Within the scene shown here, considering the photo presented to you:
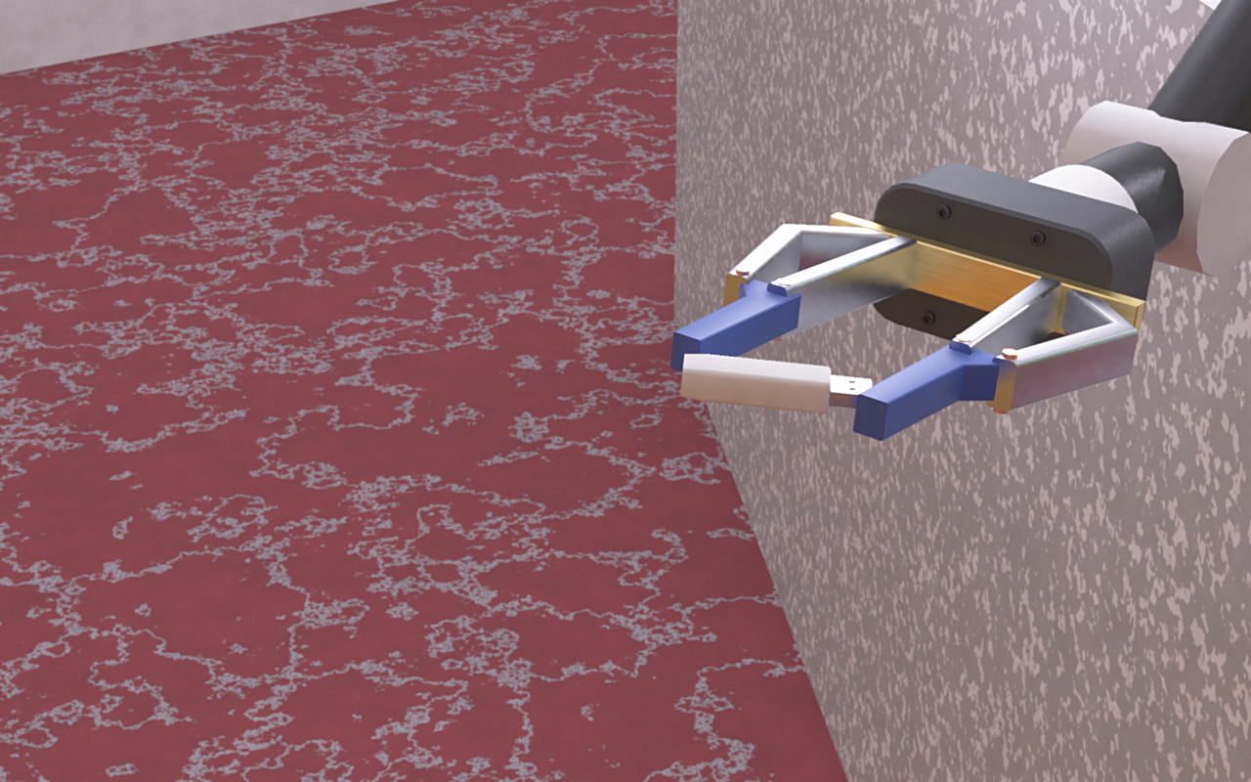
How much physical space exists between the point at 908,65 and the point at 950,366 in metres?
1.008

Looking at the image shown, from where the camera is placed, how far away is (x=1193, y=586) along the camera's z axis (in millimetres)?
1084

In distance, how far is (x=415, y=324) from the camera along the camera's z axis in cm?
288.5

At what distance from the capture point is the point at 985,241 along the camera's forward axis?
0.705 m

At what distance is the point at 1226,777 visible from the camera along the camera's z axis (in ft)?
3.459

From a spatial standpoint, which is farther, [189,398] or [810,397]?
[189,398]

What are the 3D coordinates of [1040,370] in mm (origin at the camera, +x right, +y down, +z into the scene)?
(120, -6, 629)

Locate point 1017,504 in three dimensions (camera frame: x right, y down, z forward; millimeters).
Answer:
(249, 72, 1376)

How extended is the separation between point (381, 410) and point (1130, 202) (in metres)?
1.951

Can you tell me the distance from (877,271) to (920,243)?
0.023 meters

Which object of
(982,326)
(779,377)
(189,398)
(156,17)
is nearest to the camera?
(779,377)

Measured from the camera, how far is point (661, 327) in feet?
9.430

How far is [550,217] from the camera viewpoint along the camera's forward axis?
3257mm

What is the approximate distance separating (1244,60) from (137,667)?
152.5cm

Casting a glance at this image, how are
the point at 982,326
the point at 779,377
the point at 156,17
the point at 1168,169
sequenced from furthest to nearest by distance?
the point at 156,17, the point at 1168,169, the point at 982,326, the point at 779,377

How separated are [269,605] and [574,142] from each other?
153.1 cm

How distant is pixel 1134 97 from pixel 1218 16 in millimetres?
299

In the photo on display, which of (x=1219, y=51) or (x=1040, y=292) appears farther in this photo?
(x=1219, y=51)

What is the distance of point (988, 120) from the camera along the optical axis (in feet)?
4.584

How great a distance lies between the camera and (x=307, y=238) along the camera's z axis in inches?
125.08

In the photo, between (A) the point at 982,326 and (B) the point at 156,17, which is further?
(B) the point at 156,17

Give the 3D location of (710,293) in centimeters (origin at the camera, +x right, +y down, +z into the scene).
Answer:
(10.1, -11.6, 258.3)

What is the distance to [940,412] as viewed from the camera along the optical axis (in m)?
1.553
